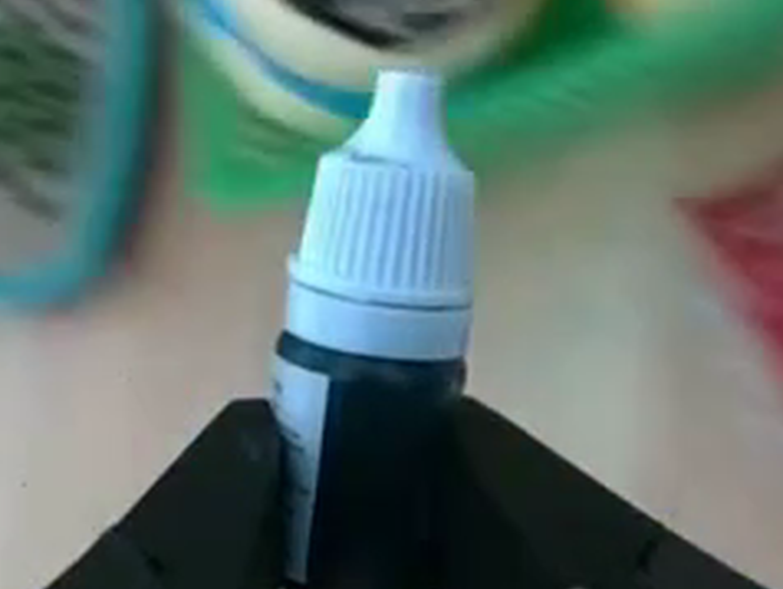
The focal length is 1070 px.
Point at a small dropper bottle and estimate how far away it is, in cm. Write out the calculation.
Location: (373, 347)
Endpoints: (283, 326), (466, 352)
Size in the image = √((466 - 283)² + (352 - 326)²) = 185 px
Actual size ≈ 1.7 cm
Depth = focal length · actual size / size in the image = 1070 · 1.7 / 185 = 9.8 cm
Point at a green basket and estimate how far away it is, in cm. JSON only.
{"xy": [590, 70], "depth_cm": 21.0}
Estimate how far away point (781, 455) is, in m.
0.221
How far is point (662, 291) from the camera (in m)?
0.249
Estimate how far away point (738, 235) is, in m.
0.224
